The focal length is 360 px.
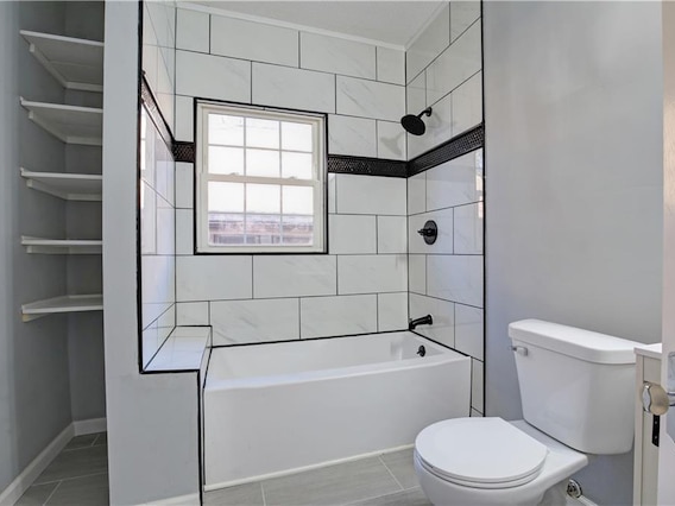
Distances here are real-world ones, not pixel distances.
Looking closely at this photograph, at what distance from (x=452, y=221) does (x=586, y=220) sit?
2.95 feet

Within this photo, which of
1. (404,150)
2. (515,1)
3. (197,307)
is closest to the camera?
(515,1)

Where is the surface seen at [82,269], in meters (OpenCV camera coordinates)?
(-1.55, 0.10, 2.22)

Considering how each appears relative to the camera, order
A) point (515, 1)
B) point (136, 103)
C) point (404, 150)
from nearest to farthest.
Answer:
point (136, 103), point (515, 1), point (404, 150)

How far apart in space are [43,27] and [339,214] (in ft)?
6.42

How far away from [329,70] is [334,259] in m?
1.42

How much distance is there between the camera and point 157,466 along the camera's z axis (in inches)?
60.9

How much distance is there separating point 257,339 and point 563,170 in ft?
6.87

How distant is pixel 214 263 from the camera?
97.2 inches

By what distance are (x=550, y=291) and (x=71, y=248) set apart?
8.29 feet

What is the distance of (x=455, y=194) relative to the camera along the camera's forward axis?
2.27 metres

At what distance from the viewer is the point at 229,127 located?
2557 millimetres

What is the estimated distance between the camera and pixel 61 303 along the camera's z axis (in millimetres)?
1904

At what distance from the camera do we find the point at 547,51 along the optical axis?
1.64 meters

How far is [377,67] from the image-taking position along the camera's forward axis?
9.20 feet

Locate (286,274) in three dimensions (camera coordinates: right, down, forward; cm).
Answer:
(-37, 16, 262)

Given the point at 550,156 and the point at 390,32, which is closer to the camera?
the point at 550,156

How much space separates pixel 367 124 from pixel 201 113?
1207 millimetres

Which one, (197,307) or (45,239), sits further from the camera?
(197,307)

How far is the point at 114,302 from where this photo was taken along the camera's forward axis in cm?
148

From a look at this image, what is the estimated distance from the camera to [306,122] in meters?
2.71

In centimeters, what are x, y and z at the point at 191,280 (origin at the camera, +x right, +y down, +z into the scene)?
(-98, 19, 243)

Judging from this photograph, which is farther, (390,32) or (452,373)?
(390,32)
